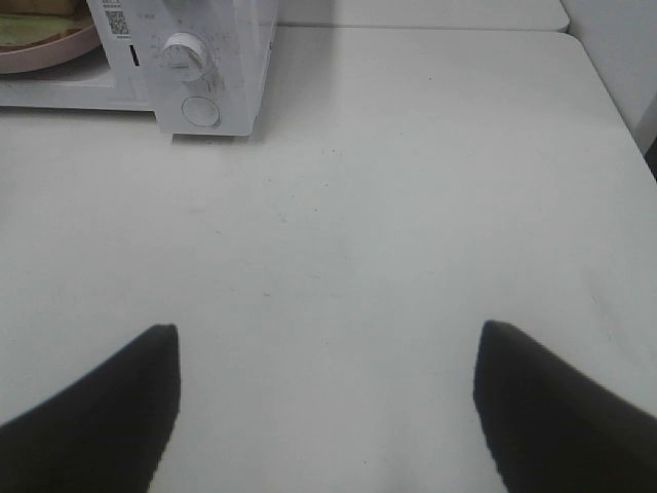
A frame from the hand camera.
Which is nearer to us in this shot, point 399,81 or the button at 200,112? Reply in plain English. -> Closer: the button at 200,112
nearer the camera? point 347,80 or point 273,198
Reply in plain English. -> Pretty sure it's point 273,198.
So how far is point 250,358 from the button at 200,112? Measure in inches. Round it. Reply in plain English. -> Approximately 10 in.
